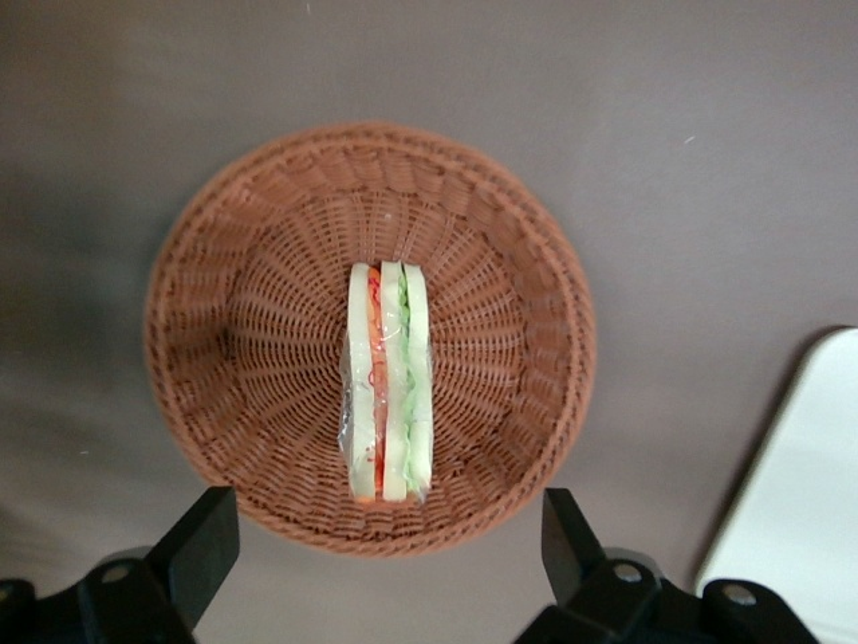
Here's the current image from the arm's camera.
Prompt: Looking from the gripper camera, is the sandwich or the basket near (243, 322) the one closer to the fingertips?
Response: sandwich

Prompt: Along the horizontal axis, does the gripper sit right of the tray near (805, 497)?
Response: No.

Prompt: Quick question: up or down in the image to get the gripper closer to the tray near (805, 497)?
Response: down

